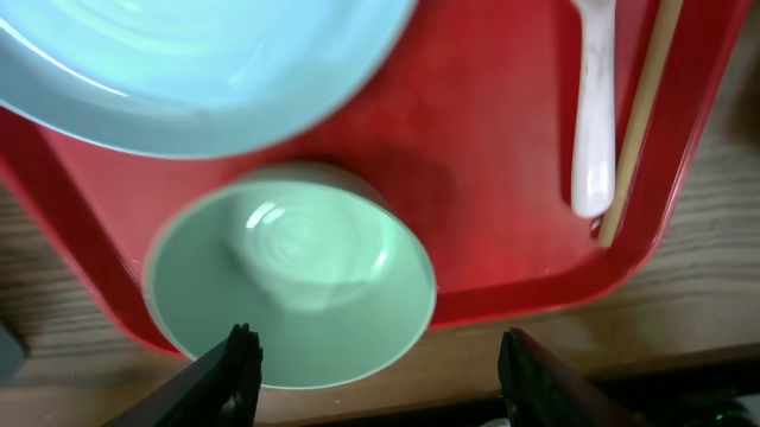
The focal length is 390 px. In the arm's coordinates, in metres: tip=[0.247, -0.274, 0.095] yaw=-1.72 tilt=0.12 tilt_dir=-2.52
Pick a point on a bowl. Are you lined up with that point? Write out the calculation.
Bowl: pixel (289, 256)
Where the gripper would land: (362, 184)
Error right in the picture ≈ -0.040 m
Error up in the picture ≈ -0.050 m
Picture right, in the arm's axes = (cos(yaw), sin(yaw)) = (cos(-1.72), sin(-1.72)) = (-0.149, -0.989)
Picture up, in the arm's axes = (-sin(yaw), cos(yaw)) = (0.989, -0.149)
Move = error right × picture right + error up × picture up = -0.040 × (-0.149, -0.989) + (-0.050) × (0.989, -0.149) = (-0.043, 0.047) m
Target = tip + move = (0.247, -0.274) + (-0.043, 0.047) = (0.204, -0.227) m
Distance to move = √((-0.043)² + 0.047²) = 0.064 m
Lined up (within 0.02 m)? 0.064 ≥ 0.02, so no
